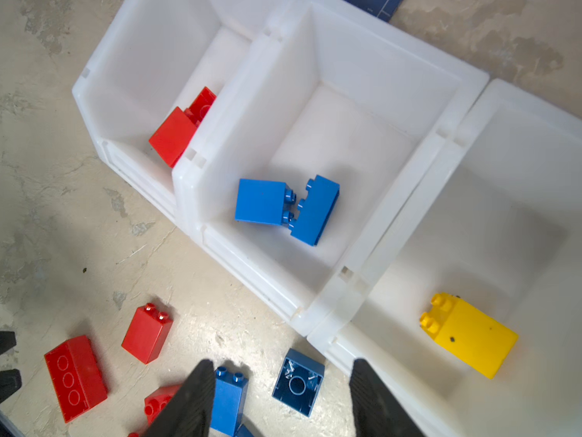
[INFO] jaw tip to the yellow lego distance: 14.2 centimetres.
